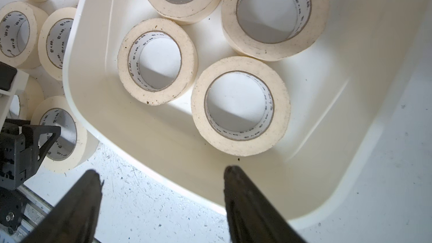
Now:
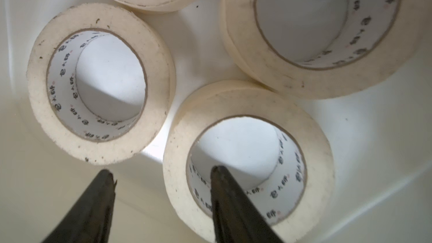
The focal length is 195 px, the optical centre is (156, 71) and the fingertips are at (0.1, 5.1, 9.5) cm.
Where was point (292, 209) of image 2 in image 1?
[268, 125]
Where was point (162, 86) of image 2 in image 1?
[189, 58]
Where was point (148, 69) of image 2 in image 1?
[182, 49]
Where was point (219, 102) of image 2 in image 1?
[221, 64]
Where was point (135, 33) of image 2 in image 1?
[175, 31]
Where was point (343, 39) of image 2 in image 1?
[294, 30]
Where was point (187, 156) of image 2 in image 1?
[204, 96]
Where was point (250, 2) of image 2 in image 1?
[234, 12]
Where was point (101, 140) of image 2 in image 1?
[156, 90]
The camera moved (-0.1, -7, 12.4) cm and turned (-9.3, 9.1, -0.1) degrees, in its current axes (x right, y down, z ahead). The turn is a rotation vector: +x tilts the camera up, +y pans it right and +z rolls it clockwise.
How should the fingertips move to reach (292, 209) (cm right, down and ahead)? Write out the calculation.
In image 1: (268, 125)
Lens distortion: small
Corrected for the turn = (268, 125) rotated by (9.3, -9.1, 0.1) degrees = (227, 90)
Shift in y = 90 - 209 = -119 px
Pixels from centre = 90 - 71 = 19 px
Depth = (focal length · move down - pixels from centre · move ahead) / shift = (195 · (-7) - 19 · 12.4) / (-119) = (-1365 - 235.6) / (-119) = -1600.6 / (-119) = 13.5 cm
Right of the camera ≈ 9.4 cm
Down from the camera ≈ 9.0 cm
From the fingertips = (right, down, depth) - fingertips = (9.4, 9.0, 13.5) - (0.1, 5.1, 9.5) = (9.3, 3.9, 4.0) cm
Would closing now pinch that exact spot? no
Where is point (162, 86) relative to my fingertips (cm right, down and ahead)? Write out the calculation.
In image 1: (189, 58)
Lens distortion: small
Corrected for the turn = (189, 58) rotated by (9.3, -9.1, 0.1) degrees = (158, 26)
Shift in y = 26 - 86 = -60 px
Pixels from centre = 26 - 71 = -45 px
Depth = (focal length · move down - pixels from centre · move ahead) / shift = (195 · (-7) - (-45) · 12.4) / (-60) = (-1365 - (-558)) / (-60) = -807 / (-60) = 13.4 cm
Right of the camera = (x - centre x) · depth / focal length = (162 - 156) · 13.4 / 195 = 0.4 cm
Down from the camera = (y - centre y) · depth / focal length = (86 - 71) · 13.4 / 195 = 1.0 cm
From the fingertips = (right, down, depth) - fingertips = (0.4, 1.0, 13.4) - (0.1, 5.1, 9.5) = (0.3, -4.1, 3.9) cm
Would closing now pinch that exact spot? no
